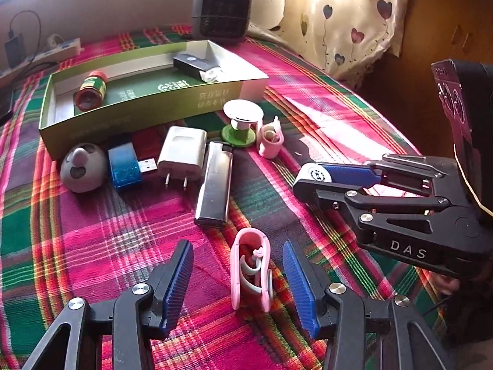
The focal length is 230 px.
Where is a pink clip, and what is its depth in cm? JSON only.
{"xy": [252, 237], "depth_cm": 13.3}
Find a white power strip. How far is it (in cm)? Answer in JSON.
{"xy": [68, 49], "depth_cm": 29.0}
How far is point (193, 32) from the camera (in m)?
0.372
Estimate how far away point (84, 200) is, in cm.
14.1
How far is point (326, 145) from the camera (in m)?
0.230
